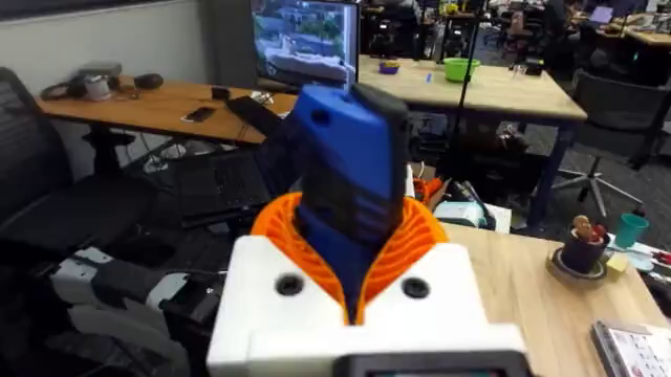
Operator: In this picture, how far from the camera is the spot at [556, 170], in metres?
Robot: 2.34 m.
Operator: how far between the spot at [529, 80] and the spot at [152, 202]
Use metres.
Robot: 2.58 m.
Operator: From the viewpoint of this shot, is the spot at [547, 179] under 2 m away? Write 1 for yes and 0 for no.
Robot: 0
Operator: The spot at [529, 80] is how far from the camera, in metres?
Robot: 2.76 m.
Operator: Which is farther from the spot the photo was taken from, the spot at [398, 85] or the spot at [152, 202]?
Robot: The spot at [398, 85].
